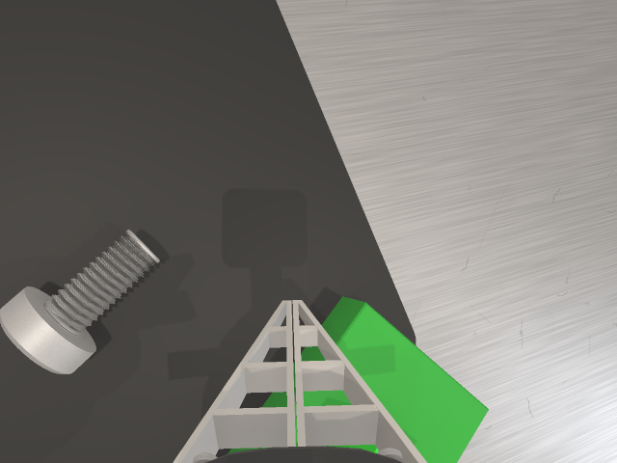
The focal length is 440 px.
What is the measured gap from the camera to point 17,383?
0.185m

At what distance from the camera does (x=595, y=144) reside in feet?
0.995

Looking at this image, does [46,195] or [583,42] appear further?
[583,42]

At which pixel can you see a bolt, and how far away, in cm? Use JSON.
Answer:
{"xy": [72, 309], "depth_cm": 16.9}

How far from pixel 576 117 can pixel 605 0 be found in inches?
3.46

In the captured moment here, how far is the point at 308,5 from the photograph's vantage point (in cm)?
23.8

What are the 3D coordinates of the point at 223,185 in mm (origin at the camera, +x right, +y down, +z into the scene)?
(-43, -23, 218)

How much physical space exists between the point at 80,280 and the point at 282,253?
0.315 ft

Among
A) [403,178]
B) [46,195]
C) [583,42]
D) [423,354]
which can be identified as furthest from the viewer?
[583,42]

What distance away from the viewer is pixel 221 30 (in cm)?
22.1

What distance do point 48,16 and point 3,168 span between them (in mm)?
72

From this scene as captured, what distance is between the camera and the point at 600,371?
0.976 feet

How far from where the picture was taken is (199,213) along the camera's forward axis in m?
0.214

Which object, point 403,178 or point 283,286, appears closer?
point 283,286

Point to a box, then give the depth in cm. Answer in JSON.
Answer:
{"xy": [395, 383], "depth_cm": 21.4}

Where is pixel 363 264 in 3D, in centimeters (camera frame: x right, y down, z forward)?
(3.0, 1.8, 24.3)

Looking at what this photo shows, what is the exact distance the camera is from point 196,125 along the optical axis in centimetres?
21.5

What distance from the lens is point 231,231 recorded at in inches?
8.62

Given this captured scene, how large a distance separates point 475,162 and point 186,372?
20.3cm
